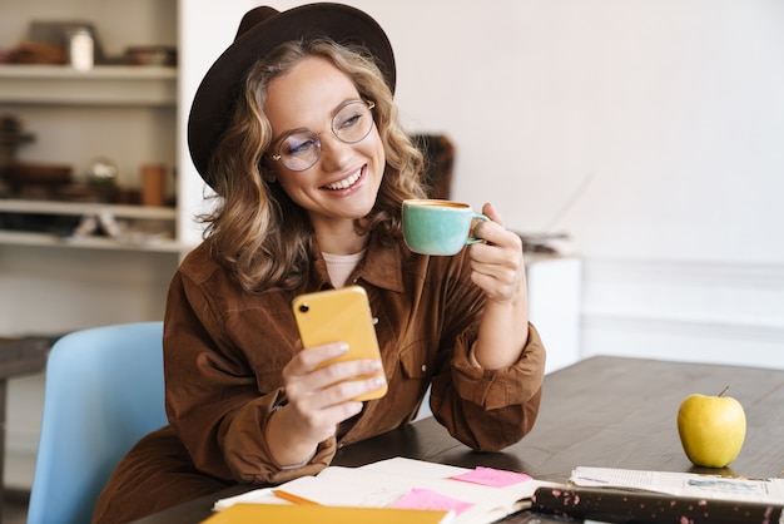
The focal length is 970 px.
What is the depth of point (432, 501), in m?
1.209
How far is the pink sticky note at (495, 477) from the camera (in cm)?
134.6
